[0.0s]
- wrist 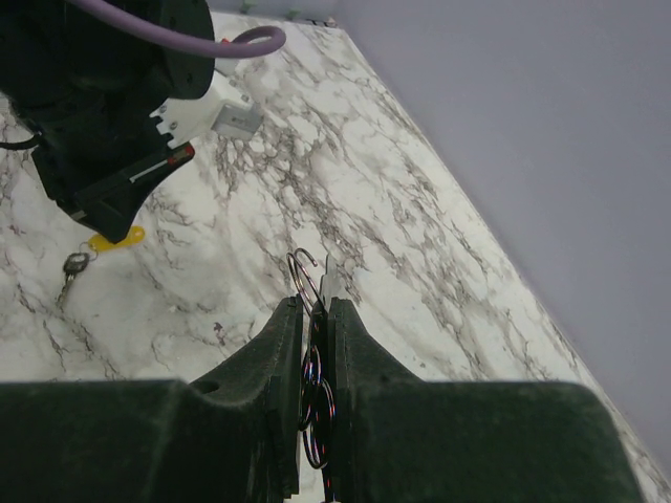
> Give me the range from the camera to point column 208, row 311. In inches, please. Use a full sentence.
Seen from the camera, point column 208, row 311 lies at a depth of 16.1in.
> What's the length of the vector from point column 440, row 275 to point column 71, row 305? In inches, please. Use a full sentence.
Measured in 3D, the distance from point column 440, row 275 to point column 71, row 305 is 17.6in.
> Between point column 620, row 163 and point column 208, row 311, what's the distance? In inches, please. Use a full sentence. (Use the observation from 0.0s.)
The Euclidean distance from point column 620, row 163 to point column 208, row 311 measures 22.0in.
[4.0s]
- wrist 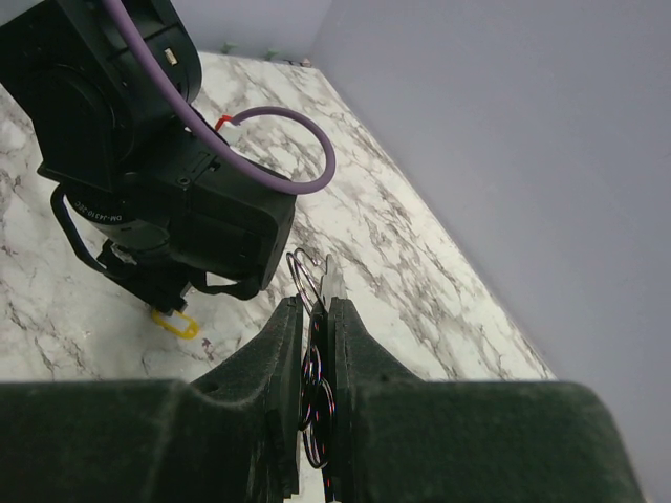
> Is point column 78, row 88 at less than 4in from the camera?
no
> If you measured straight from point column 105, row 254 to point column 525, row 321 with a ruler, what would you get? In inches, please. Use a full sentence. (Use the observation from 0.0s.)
Taking depth into account, point column 105, row 254 and point column 525, row 321 are 22.4in apart.
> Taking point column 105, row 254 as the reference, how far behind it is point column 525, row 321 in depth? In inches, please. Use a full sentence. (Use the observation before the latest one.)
From the viewpoint, point column 525, row 321 is farther than point column 105, row 254 by approximately 9.2in.
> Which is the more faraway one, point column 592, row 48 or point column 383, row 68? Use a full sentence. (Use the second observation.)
Depth comparison of point column 592, row 48 and point column 383, row 68: the farther is point column 383, row 68.
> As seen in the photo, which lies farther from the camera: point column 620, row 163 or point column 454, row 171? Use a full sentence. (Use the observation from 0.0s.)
Between point column 620, row 163 and point column 454, row 171, the one lying at greater depth is point column 454, row 171.
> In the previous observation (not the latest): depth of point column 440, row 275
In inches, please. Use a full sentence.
The camera's distance to point column 440, row 275 comes out to 23.3in.
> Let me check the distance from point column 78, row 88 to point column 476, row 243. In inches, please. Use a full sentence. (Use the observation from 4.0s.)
A straight line from point column 78, row 88 to point column 476, row 243 would be 26.5in long.
